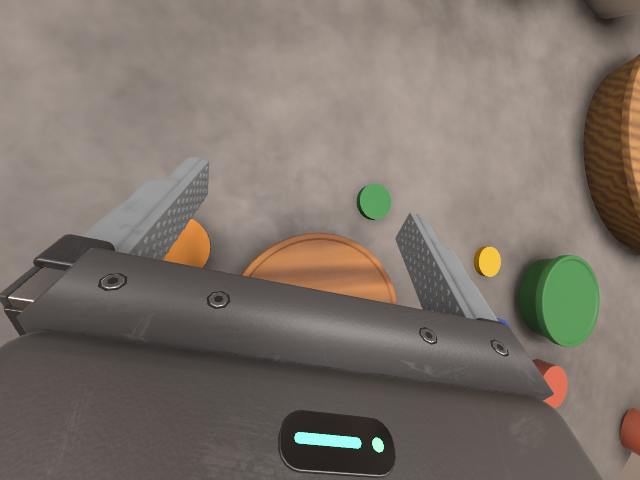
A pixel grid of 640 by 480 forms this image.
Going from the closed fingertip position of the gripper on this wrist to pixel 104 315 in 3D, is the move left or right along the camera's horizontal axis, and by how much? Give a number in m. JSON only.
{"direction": "left", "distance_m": 0.034}

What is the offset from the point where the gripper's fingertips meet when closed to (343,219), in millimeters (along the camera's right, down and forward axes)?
(31, -2, 145)

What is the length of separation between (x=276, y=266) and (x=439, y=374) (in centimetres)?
19.5

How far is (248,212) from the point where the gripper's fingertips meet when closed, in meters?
0.128

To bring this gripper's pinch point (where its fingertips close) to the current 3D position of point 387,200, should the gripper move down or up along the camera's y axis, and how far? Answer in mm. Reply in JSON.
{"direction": "up", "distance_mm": 24}

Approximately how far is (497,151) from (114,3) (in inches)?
17.89

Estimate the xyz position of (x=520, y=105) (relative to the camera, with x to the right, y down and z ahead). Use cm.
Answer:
(29.4, -19.7, 39.6)

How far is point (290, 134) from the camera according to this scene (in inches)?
10.93

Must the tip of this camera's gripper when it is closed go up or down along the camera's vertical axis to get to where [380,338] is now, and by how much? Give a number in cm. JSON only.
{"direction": "down", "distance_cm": 4.3}

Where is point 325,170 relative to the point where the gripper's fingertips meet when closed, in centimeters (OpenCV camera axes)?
(1.1, -5.4, 13.9)

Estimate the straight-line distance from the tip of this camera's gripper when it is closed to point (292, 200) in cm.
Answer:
13.0

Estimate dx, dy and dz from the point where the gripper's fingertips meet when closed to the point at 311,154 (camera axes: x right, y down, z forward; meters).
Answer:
(-0.004, -0.070, 0.134)

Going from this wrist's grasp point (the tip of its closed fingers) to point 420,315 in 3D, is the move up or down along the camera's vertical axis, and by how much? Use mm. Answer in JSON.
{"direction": "down", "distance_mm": 41}

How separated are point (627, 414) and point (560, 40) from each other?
25.19 inches

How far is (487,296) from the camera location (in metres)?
0.367

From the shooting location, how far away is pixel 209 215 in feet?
0.821

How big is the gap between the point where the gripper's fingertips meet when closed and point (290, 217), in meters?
0.127

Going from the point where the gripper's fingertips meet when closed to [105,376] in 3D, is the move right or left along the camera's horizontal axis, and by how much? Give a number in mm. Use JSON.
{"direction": "left", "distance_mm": 28}

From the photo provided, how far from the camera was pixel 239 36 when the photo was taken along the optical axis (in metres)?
0.262

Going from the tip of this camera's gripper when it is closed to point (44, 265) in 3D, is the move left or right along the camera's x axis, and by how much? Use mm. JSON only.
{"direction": "left", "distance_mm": 61}
